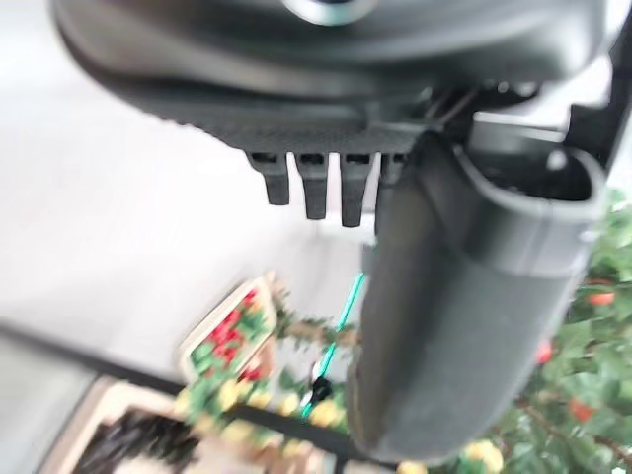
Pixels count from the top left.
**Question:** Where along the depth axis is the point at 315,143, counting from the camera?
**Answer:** 8 cm.

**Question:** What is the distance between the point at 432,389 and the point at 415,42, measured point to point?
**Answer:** 7 cm.

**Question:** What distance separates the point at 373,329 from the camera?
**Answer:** 7 cm.

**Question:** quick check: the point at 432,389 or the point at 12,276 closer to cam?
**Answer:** The point at 432,389.

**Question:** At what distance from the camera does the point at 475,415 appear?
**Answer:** 7 cm.

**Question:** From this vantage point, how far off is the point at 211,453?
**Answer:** 50 cm.

